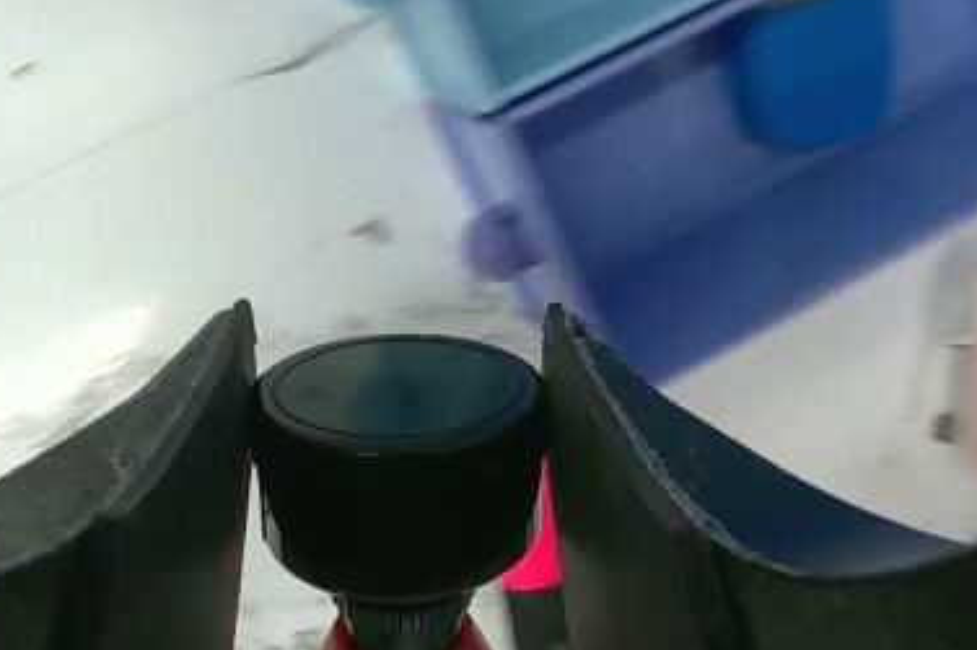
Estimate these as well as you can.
Query: Let's figure out how wide the black cap seen at (400,446) is. (Unit: mm)
Result: 35 millimetres
